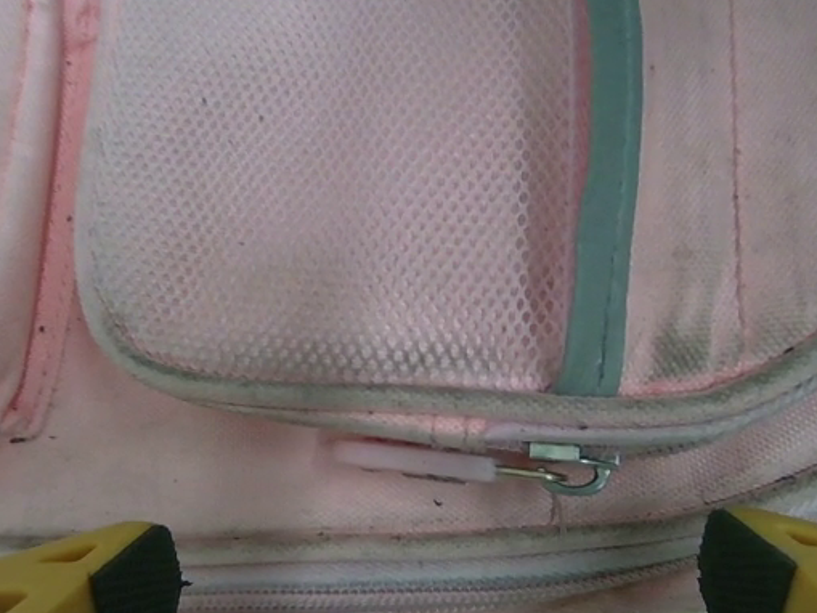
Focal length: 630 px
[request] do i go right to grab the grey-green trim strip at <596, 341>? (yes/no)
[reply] yes
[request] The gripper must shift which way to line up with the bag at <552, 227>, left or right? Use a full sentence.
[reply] Compared with the jaws, the bag at <552, 227> is off to the right.
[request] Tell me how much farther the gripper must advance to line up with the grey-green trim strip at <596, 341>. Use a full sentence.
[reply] Along where the gripper points, the separation between its tips and the grey-green trim strip at <596, 341> is 1.1 centimetres.
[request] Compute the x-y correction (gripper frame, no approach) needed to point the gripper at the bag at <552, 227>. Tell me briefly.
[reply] Move 1.8 centimetres right and 4.1 centimetres up.
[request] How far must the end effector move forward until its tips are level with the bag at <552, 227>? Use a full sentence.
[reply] In the gripper's forward direction, the gap from the tips to the bag at <552, 227> measures 2.3 centimetres.
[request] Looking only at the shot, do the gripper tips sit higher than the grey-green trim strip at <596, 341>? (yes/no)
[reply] No.
